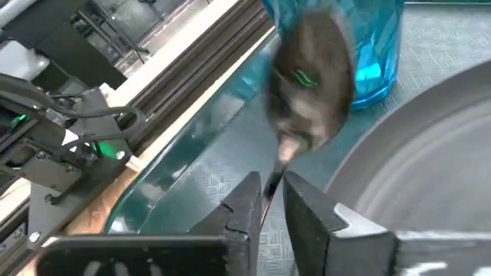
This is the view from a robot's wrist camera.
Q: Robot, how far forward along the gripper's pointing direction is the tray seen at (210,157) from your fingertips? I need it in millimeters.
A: ~81 mm
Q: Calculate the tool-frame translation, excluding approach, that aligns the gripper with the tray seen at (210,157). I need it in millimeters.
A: left: 43 mm, then down: 28 mm
